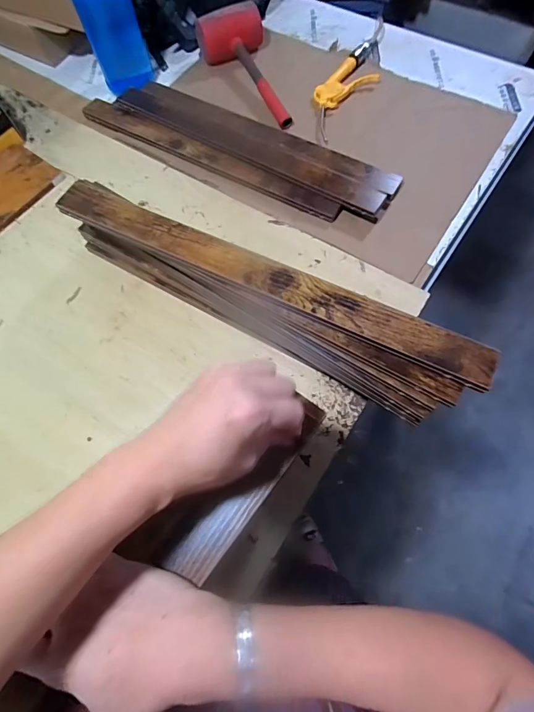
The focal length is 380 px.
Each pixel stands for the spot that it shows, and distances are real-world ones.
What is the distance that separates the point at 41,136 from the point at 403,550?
1.478 meters

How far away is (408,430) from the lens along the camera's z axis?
4.468ft

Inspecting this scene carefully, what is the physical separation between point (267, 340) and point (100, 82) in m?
0.727

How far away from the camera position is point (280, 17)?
2.853ft

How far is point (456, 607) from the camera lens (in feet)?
3.876

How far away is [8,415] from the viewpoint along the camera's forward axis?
53.3cm

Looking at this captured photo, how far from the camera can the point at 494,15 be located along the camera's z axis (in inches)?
56.99

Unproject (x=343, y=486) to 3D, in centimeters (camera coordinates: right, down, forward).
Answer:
(25.6, 43.4, 126.6)

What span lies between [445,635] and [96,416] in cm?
46.4

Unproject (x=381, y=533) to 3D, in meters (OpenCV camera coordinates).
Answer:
(0.376, 0.586, 1.255)

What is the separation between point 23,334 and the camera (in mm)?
582

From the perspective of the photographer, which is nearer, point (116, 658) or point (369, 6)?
point (116, 658)

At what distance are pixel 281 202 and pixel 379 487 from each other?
1028mm

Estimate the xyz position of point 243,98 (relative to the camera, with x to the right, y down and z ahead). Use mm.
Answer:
(-48, -515, 762)

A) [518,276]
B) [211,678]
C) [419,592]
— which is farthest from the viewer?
[518,276]

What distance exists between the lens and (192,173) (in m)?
0.693

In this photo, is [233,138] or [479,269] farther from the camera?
[479,269]

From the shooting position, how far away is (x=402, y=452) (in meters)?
1.347

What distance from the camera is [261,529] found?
46.5 centimetres

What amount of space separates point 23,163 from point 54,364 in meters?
0.418

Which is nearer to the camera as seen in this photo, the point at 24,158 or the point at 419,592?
the point at 24,158

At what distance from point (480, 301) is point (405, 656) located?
1.757m

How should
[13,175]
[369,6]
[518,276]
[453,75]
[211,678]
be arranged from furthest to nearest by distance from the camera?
[518,276] → [369,6] → [453,75] → [13,175] → [211,678]
